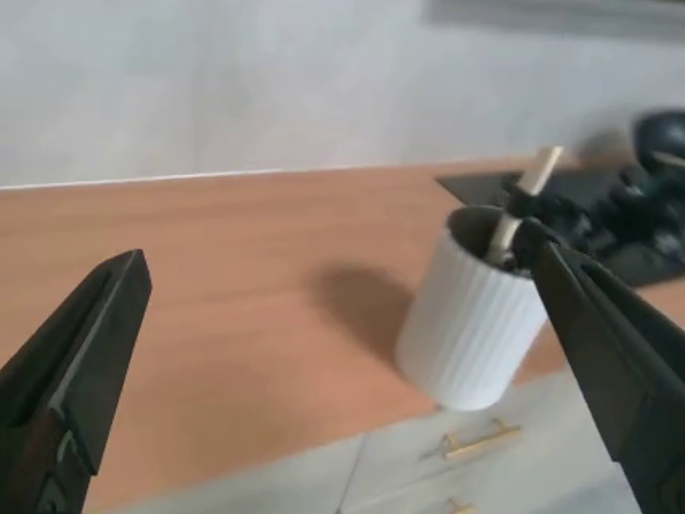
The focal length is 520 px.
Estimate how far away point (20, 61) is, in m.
0.743
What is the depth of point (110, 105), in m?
0.834
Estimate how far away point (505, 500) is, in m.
1.233
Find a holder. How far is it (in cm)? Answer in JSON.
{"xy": [468, 320], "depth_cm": 56.0}
